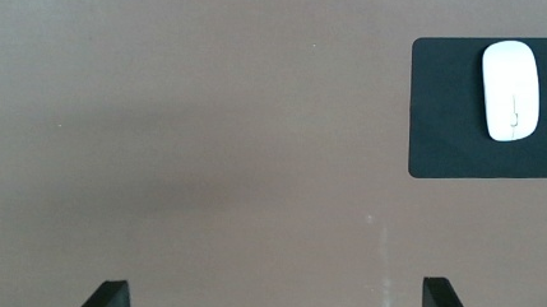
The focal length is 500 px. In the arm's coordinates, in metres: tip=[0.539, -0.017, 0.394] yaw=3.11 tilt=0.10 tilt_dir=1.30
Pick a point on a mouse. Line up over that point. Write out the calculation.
Mouse: pixel (508, 60)
Where the gripper would land: (309, 90)
Error right in the picture ≈ 0.218 m
Error up in the picture ≈ 0.032 m
Picture right, in the arm's axes = (cos(yaw), sin(yaw)) = (cos(3.11), sin(3.11)) = (-1.000, 0.032)
Picture up, in the arm's axes = (-sin(yaw), cos(yaw)) = (-0.032, -1.000)
Move = error right * picture right + error up * picture up = 0.218 * (-1.000, 0.032) + 0.032 * (-0.032, -1.000) = (-0.219, -0.025) m
Target = tip + move = (0.539, -0.017) + (-0.219, -0.025) = (0.320, -0.042) m
Distance to move = sqrt((-0.219)^2 + (-0.025)^2) = 0.220 m
Lined up already (within 0.02 m)? 0.220 >= 0.02, so no
